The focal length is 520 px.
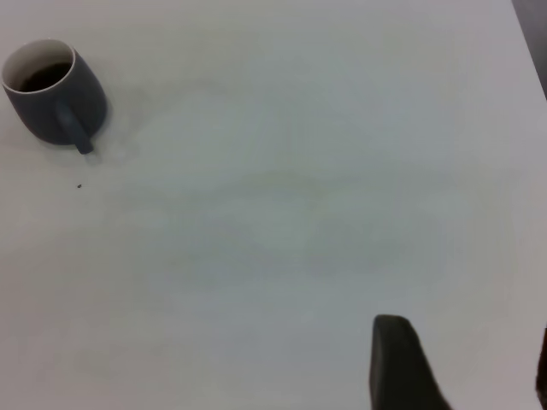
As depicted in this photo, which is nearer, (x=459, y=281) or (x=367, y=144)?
(x=459, y=281)

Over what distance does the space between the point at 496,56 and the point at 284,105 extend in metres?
0.27

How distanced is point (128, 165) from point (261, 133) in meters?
0.15

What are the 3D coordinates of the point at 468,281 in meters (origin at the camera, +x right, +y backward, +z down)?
(0.190, -0.498, 0.069)

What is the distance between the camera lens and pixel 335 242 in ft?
1.72

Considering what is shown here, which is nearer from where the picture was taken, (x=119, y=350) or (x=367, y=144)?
(x=119, y=350)

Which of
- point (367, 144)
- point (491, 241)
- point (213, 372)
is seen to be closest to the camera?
point (213, 372)

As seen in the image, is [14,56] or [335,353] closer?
[335,353]

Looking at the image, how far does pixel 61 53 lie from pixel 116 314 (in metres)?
0.28

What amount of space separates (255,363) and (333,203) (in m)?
0.18

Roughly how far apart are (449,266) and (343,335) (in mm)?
126

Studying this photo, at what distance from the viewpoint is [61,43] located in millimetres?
542

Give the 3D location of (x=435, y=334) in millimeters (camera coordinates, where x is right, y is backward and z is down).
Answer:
(151, -474, 113)

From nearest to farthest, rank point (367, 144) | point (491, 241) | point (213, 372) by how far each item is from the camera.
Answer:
point (213, 372) → point (491, 241) → point (367, 144)

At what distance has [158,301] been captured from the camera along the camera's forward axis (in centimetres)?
49.9

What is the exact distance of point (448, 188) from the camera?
1.805 ft

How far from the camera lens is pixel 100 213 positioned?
0.55m

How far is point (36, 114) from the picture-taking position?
1.786 ft

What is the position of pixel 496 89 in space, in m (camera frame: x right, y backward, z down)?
(0.266, -0.615, -0.141)

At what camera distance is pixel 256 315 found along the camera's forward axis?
48.8cm

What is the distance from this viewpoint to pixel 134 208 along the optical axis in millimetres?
552

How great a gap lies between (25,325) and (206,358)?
0.575 feet

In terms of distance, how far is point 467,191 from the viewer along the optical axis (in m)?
0.55
